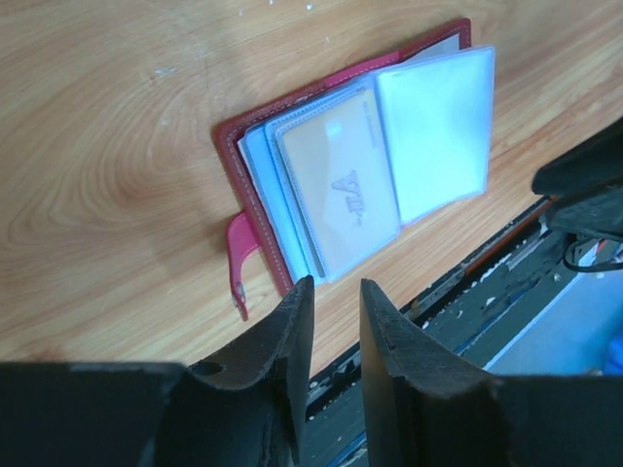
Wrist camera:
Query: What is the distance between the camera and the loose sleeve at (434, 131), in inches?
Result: That's 9.0 inches.
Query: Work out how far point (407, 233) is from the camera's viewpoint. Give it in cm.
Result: I'd estimate 27.1 centimetres.
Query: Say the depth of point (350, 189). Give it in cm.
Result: 21.8 centimetres or so.
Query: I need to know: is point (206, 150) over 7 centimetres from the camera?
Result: Yes
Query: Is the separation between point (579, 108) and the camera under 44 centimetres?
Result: Yes
